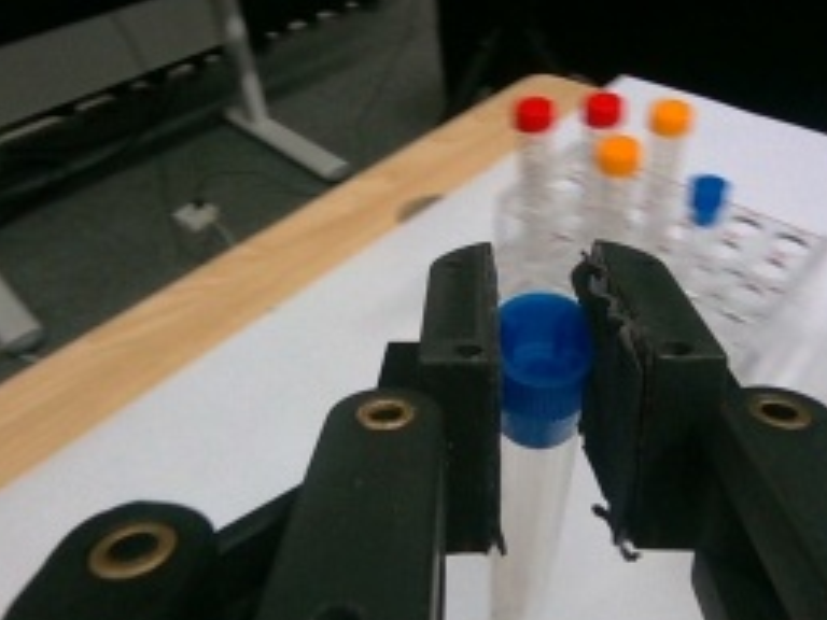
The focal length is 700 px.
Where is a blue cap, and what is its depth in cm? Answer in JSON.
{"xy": [544, 330], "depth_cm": 9.0}
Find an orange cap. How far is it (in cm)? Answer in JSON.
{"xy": [618, 146], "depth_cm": 32.5}
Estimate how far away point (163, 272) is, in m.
1.45
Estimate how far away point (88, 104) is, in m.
2.00
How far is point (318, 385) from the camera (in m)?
0.38
